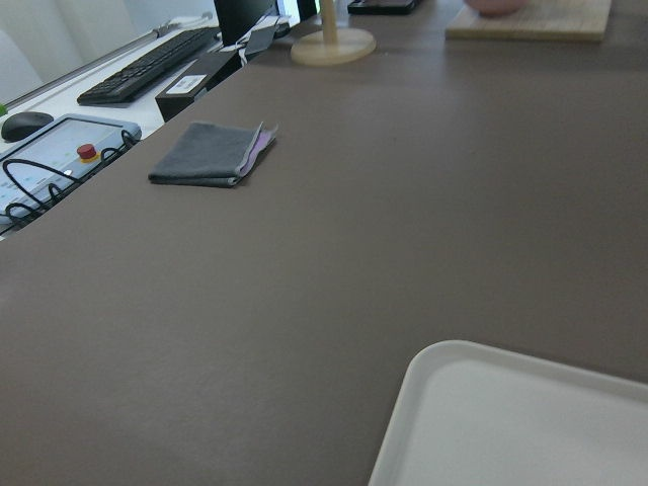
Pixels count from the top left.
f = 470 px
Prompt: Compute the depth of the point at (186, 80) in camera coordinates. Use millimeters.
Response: Its depth is about 866 millimeters.

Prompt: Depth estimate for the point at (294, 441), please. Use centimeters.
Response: Estimated at 29.6 centimeters.

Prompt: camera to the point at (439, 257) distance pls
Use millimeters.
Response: 398 millimeters or so.

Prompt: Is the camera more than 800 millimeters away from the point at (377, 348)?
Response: Nope

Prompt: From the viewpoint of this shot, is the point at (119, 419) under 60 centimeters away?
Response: Yep

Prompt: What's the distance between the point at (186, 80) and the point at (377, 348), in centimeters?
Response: roughly 71.1 centimeters

